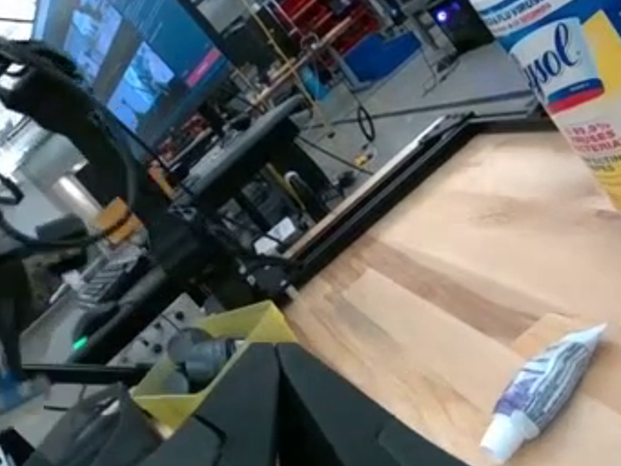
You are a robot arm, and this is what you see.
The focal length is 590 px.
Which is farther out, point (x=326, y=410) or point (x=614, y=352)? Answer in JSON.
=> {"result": "point (x=614, y=352)"}
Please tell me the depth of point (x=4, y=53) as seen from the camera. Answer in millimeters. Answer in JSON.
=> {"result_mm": 593}
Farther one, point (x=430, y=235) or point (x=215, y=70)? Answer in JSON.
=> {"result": "point (x=215, y=70)"}
